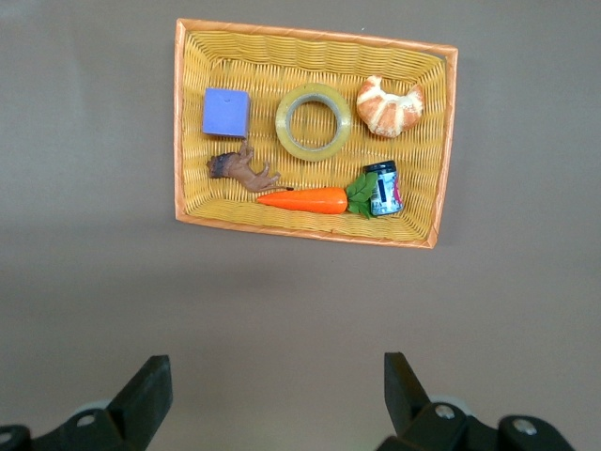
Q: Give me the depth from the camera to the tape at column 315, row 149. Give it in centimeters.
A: 56.5 centimeters
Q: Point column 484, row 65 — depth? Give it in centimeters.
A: 55.7 centimeters
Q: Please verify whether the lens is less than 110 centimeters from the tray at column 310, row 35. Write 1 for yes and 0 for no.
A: 1
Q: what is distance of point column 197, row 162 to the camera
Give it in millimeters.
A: 557 millimeters
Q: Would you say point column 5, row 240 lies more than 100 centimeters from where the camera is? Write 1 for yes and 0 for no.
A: 0
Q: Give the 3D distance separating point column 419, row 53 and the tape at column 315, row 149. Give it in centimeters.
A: 19.9 centimeters
